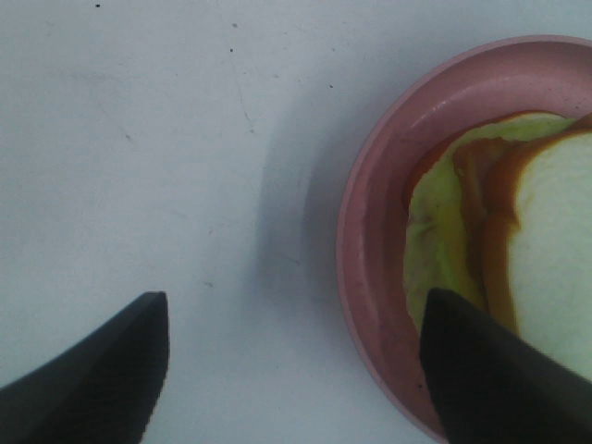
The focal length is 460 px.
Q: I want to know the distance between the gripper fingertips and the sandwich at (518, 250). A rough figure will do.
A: Distance from the fingertips to the sandwich at (518, 250): 120 mm.
